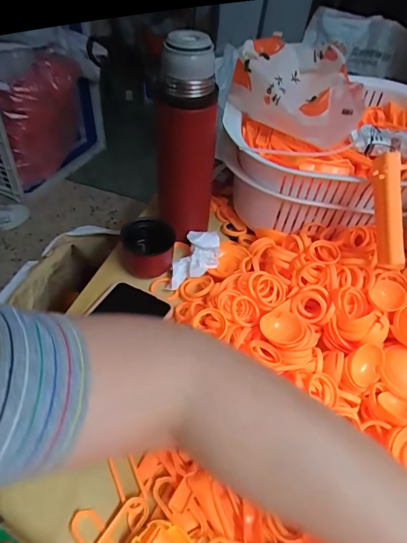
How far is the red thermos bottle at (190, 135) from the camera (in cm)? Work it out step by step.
Edges: (189, 29), (179, 240)
True span ≈ 24.5 cm
Span in the image = √((189 − 179)² + (240 − 29)²) = 211 px
Focal length ≈ 370 px
Depth = focal length × true span / span in the image = 370 × 24.5 / 211 = 43.0 cm
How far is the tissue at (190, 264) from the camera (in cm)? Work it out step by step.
Edges: (215, 232), (167, 289)
True span ≈ 9.2 cm
Span in the image = √((215 − 167)² + (289 − 232)²) = 75 px
Depth = focal length × true span / span in the image = 370 × 9.2 / 75 = 45.4 cm
